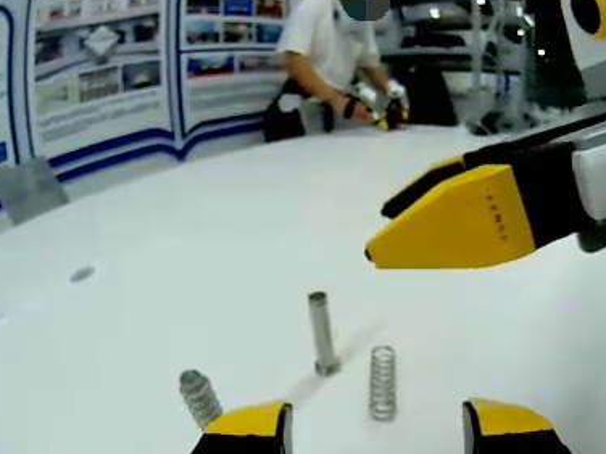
Of the point at column 448, row 326 and the point at column 552, row 374, the camera is closer to the point at column 552, row 374.
The bare pin at column 323, row 334 is at a depth of 19.7 centimeters.
The photo places the point at column 112, row 124 at a depth of 179.9 centimeters.
The z-distance from the camera to the point at column 245, row 177 is 77.4 centimeters.
In this image, the depth of the point at column 348, row 387 is roughly 19.4 centimeters.
The point at column 337, row 0 appears at a camera distance of 127.0 centimeters.
In the real scene, the point at column 519, row 16 and the bare pin at column 323, row 334 are separated by 368.0 centimeters, point to point.
